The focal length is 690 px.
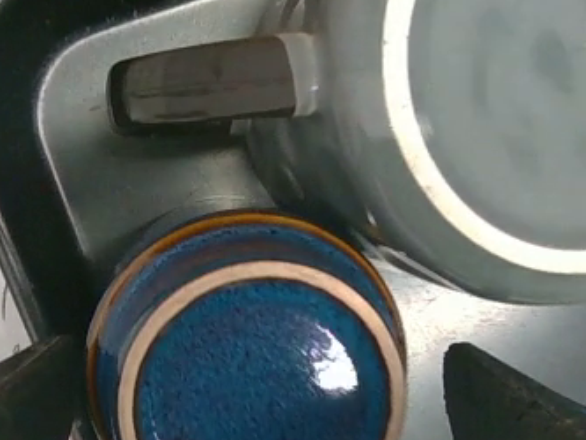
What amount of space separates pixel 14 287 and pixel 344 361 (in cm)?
8.6

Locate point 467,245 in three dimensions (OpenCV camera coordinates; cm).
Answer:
(2.8, 0.4, 11.3)

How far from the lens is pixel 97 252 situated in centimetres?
18.5

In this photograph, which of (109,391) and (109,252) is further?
(109,252)

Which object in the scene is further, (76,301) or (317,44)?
(76,301)

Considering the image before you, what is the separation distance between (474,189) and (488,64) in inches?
0.78

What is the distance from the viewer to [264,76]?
4.64 inches

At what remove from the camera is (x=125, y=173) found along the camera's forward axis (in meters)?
0.185

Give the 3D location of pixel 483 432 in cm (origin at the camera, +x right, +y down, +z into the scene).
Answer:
(3.4, 3.8, 12.3)

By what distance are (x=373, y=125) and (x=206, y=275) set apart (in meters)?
0.036

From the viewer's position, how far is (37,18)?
16.6cm

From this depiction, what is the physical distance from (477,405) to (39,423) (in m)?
0.081

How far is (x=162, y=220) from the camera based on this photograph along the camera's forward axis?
0.613ft

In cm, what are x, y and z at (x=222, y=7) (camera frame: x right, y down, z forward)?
(-1.9, -5.6, 18.6)

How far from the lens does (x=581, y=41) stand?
0.378 feet

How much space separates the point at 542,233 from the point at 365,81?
0.039 meters

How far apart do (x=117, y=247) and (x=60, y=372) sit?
2.17 inches

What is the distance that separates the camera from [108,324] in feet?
0.405

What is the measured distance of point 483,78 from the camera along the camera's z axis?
4.42 inches

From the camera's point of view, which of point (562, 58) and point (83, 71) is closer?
point (562, 58)

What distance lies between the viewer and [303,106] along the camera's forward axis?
4.57 inches
